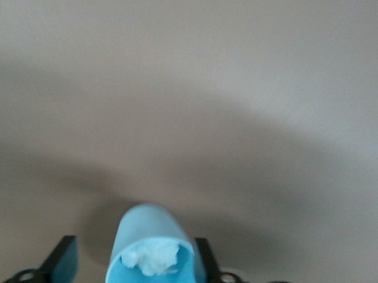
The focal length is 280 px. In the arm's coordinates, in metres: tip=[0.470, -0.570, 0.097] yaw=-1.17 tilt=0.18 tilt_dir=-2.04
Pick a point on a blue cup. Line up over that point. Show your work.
Blue cup: at (147, 226)
Where the gripper would land: (128, 195)
Offset right in the picture ≈ 0.012 m
Offset up in the picture ≈ -0.007 m
Picture right, in the arm's axes = (cos(yaw), sin(yaw)) = (cos(-1.17), sin(-1.17)) = (0.390, -0.921)
Picture up, in the arm's axes = (-sin(yaw), cos(yaw)) = (0.921, 0.390)
Move = offset right × picture right + offset up × picture up = 0.012 × (0.390, -0.921) + (-0.007) × (0.921, 0.390) = (-0.002, -0.014) m
New position = tip + move = (0.470, -0.570) + (-0.002, -0.014) = (0.468, -0.584) m
Length of the move = √((-0.002)² + (-0.014)²) = 0.014 m
Lined up already (within 0.02 m)? 0.014 < 0.02, so yes
